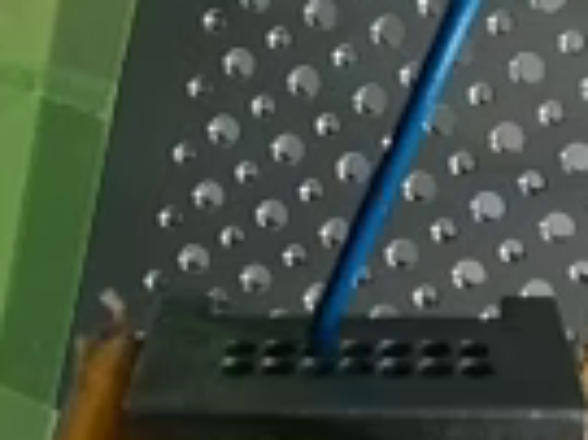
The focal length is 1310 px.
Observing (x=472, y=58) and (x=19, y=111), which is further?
(x=19, y=111)

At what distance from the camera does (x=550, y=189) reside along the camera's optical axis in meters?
0.358

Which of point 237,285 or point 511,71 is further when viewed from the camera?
point 237,285

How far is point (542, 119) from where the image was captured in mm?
356

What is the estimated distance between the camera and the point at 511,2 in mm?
352

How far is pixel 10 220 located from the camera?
404 millimetres

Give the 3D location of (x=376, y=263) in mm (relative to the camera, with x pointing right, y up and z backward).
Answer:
(24, -12, -374)

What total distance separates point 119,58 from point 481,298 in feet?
0.415

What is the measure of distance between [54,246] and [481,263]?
0.130 m

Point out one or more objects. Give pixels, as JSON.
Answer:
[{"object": "connector", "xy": [359, 376]}]

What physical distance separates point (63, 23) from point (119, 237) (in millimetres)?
65

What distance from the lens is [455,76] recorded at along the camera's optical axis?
1.182ft

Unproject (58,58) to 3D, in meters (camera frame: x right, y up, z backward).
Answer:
(-0.070, 0.048, -0.391)

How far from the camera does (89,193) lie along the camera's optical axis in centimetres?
39.6

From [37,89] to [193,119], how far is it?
0.050 m

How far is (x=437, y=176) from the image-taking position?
0.367 metres

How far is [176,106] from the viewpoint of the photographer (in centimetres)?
38.4
